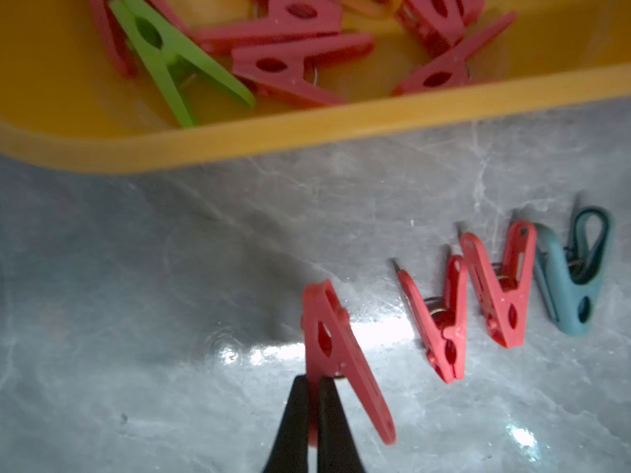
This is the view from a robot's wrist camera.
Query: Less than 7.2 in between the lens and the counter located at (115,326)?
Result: Yes
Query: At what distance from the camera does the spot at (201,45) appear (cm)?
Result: 10.3 cm
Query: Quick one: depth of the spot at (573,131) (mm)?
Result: 128 mm
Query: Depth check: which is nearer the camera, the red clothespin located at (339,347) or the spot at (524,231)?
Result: The red clothespin located at (339,347)
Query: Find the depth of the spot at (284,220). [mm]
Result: 124 mm
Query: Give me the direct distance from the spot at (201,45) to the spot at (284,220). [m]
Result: 0.072 m
